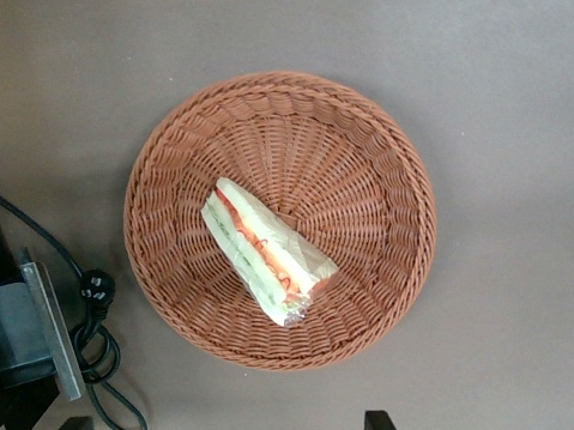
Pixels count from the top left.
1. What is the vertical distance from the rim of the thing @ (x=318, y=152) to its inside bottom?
around 0.04 metres
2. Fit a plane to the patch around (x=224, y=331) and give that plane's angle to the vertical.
around 43°
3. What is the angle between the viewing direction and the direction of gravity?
around 15°
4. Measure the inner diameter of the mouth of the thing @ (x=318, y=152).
around 0.27 metres
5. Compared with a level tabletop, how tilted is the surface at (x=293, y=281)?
around 36°
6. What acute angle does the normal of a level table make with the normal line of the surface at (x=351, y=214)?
around 4°
